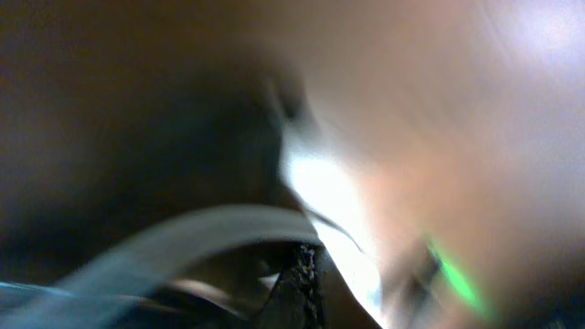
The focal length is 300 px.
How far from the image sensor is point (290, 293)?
2.66 inches

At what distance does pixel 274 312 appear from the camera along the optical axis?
0.199ft
